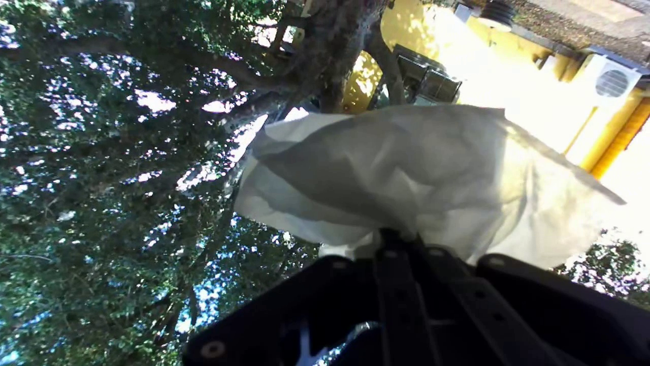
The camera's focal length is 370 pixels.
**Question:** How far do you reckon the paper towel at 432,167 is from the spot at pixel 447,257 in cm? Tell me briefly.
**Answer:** Roughly 3.2 cm.

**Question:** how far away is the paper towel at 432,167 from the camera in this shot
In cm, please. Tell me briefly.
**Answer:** 13.3 cm or so.

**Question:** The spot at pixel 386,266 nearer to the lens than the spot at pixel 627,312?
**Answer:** No

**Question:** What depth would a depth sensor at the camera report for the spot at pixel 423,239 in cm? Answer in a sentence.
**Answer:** It's roughly 13.8 cm from the lens.

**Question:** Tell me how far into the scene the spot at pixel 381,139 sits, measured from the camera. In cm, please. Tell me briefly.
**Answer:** Roughly 13.6 cm from the viewpoint.

